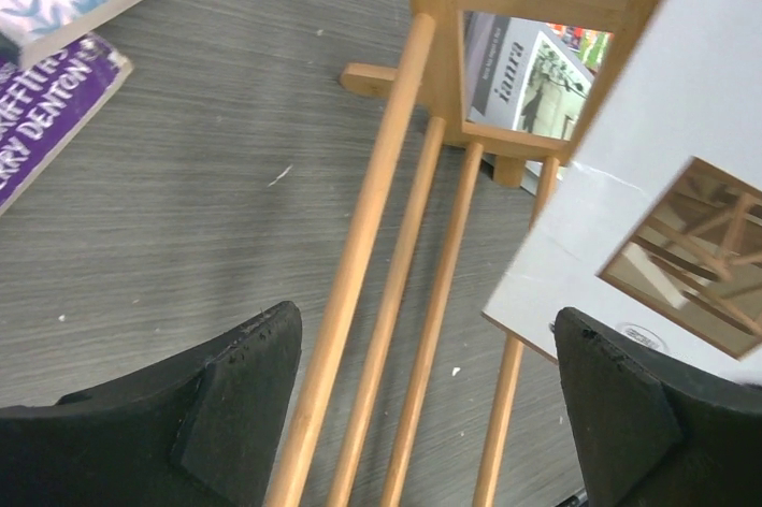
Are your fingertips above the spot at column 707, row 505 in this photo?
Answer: Yes.
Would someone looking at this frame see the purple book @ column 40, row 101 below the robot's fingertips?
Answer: No.
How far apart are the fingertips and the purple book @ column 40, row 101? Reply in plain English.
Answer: The distance separating the purple book @ column 40, row 101 from the fingertips is 0.243 metres.
